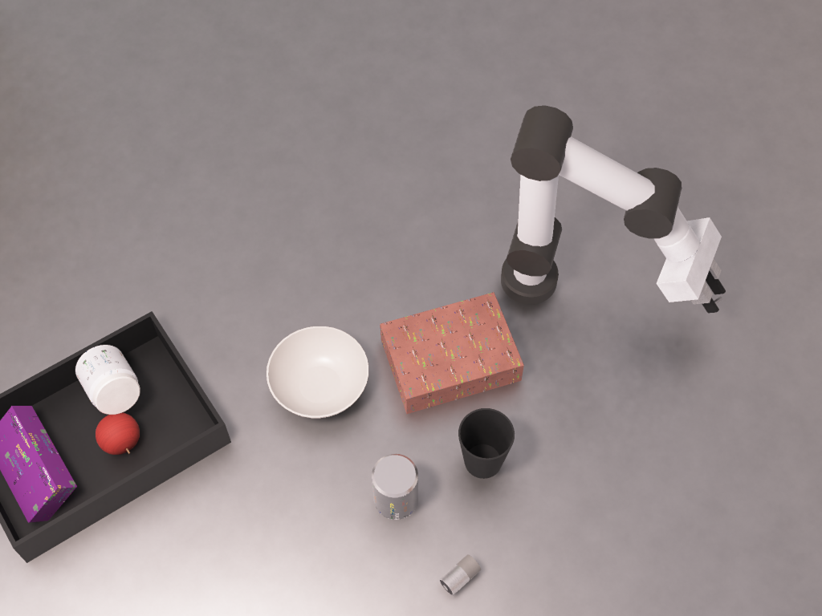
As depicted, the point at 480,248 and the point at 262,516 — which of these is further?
the point at 480,248

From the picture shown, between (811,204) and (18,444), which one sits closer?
(18,444)

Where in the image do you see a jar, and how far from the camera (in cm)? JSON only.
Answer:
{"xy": [107, 379], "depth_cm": 193.2}

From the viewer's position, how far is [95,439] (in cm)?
202.3

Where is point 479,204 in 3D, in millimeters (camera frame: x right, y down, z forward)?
(131, -197, 2263)

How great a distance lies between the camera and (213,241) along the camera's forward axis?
2.226m

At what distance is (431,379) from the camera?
2.011 m

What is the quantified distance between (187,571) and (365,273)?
62.8cm

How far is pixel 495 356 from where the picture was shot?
203.2 cm

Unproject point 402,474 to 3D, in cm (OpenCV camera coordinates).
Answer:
(-1.3, 26.4, 187.4)

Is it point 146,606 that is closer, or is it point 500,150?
point 146,606

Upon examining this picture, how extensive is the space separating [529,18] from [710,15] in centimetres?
38.3

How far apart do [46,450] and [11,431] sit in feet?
0.235

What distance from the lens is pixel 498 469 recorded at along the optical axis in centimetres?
197.3

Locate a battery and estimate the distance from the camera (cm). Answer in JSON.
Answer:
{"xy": [460, 574], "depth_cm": 187.1}

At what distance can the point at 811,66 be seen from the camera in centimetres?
243.0

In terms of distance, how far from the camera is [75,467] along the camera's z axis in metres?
1.998

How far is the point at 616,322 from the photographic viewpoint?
213.3 centimetres

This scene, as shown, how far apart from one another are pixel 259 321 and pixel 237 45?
0.666m
